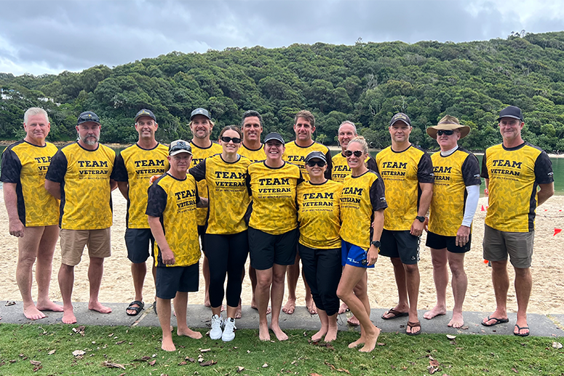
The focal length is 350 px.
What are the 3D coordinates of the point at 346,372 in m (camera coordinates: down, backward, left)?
(1.81, -3.45, -0.63)

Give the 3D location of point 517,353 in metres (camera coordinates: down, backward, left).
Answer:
(1.80, -3.81, -2.56)

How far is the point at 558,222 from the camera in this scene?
15.0m

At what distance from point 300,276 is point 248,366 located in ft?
14.8

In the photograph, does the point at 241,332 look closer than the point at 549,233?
Yes

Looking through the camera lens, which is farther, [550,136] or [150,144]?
[550,136]

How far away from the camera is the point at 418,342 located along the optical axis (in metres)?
4.07

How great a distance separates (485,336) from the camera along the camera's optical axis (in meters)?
4.20

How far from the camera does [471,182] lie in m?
4.48

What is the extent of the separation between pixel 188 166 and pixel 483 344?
3.97 metres

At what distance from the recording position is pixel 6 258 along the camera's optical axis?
348 inches

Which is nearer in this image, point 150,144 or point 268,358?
point 268,358

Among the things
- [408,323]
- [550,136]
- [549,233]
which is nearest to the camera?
[408,323]

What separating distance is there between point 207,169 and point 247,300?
297cm

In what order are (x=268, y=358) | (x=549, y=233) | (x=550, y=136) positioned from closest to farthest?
(x=268, y=358) → (x=549, y=233) → (x=550, y=136)

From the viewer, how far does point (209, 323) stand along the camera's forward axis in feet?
15.1

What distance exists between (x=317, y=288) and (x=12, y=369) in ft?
10.3

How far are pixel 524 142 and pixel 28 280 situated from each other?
6.88 metres

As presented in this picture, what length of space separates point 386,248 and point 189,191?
2586 millimetres

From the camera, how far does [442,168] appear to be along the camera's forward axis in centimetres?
467

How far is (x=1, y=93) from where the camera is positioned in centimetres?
7450

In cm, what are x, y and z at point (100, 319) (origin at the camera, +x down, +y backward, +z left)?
(173, -461, 238)

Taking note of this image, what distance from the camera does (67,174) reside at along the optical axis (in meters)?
4.57
